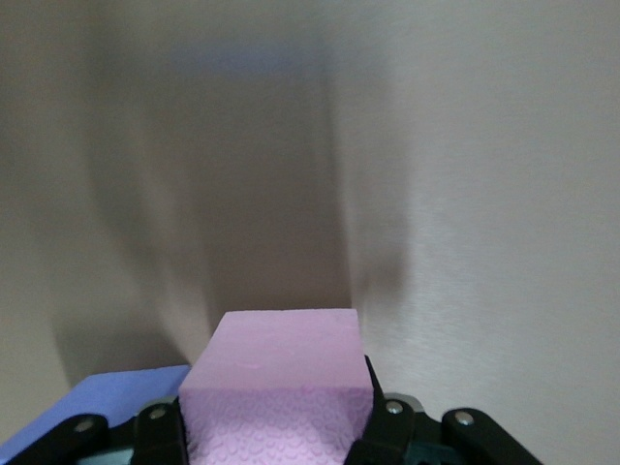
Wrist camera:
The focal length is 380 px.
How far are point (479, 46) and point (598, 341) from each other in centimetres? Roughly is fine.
about 14 cm

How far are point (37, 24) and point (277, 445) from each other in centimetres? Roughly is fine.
about 20 cm

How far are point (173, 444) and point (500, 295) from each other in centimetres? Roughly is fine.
about 15 cm

